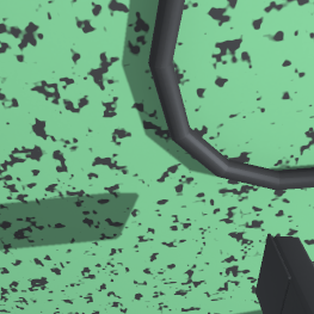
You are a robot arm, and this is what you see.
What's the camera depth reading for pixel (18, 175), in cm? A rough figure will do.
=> approx. 15 centimetres
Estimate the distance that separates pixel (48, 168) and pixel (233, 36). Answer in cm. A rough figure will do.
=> approx. 7 centimetres
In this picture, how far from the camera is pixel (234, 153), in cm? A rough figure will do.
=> approx. 15 centimetres
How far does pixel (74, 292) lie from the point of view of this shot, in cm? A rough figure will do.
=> approx. 19 centimetres
